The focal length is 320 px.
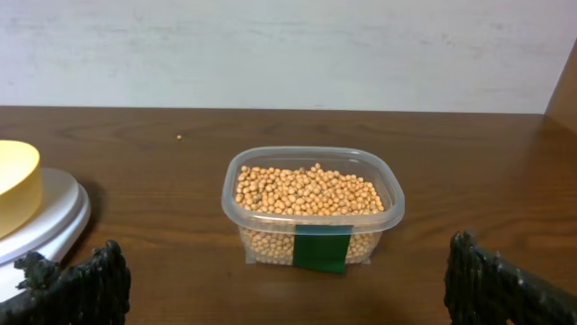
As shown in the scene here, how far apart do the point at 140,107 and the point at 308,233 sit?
0.487 metres

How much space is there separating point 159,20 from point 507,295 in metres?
0.588

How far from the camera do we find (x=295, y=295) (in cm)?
27.6

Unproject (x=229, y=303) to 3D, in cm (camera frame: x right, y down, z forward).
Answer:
(-5.0, 11.8, 26.7)

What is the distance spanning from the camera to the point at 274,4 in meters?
0.522

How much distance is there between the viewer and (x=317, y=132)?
1.761ft

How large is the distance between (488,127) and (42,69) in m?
0.806

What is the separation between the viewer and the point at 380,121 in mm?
585

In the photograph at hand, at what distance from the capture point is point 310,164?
34.2cm

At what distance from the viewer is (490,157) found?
0.492 meters

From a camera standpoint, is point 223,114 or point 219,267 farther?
point 223,114

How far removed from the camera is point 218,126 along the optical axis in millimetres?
543

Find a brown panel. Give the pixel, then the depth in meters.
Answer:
(575, 73), 0.583 meters

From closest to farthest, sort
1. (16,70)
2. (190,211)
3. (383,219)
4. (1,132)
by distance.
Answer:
(383,219) → (190,211) → (1,132) → (16,70)

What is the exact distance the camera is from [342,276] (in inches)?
11.58

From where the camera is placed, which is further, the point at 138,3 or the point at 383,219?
the point at 138,3

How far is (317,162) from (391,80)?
0.339 metres

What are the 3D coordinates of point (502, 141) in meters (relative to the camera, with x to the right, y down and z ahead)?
(0.355, -0.035, 0.538)
